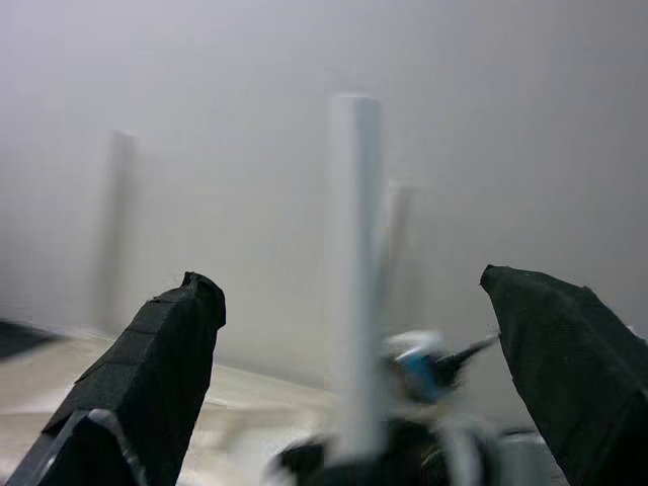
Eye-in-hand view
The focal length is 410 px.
### Pixel (257, 412) and pixel (63, 234): distance in cm? A rough figure will do.
The distance is about 53 cm.

### What distance separates pixel (257, 412) from the camera in cm? A rough figure will do.
Roughly 62 cm.

### What is the distance between the camera and pixel (206, 185) in cm? A rough figure will do.
Roughly 79 cm.

### how far away is pixel (63, 234) from the camera in this shot
I need it in cm. A rough figure will do.
That's 80 cm.

### Tell me how far into the scene pixel (58, 119) sits, measured from the camera. I need it in cm. A rough figure will do.
Looks like 80 cm.

### Which sits closer to the camera, pixel (405, 198) or pixel (524, 295), in this frame?
Pixel (524, 295), it seems.

### Give me the range from the camera to pixel (59, 116). I need it in cm. A rough figure will do.
Close to 80 cm.

### Could you tell me how far apart pixel (405, 198) and pixel (206, 185) really are in cm? A rough figure will do.
Somewhere around 38 cm.

